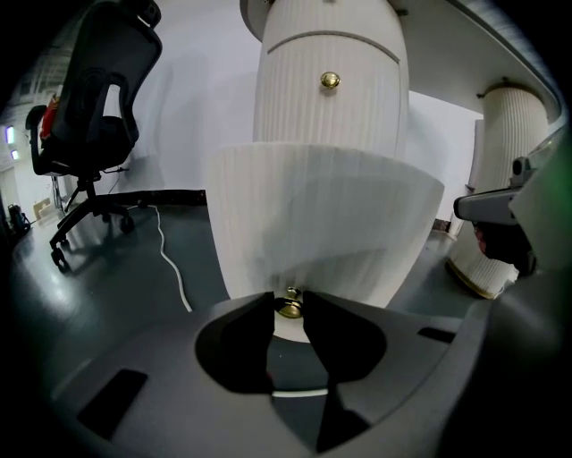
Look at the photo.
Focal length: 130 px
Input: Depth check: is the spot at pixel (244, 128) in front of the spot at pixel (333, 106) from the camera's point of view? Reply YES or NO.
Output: NO.
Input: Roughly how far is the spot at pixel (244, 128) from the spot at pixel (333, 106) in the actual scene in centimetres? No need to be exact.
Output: ~53 centimetres.
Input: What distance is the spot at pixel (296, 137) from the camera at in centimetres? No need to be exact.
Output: ~18 centimetres.
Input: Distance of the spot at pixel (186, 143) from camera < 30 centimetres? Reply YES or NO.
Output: NO.
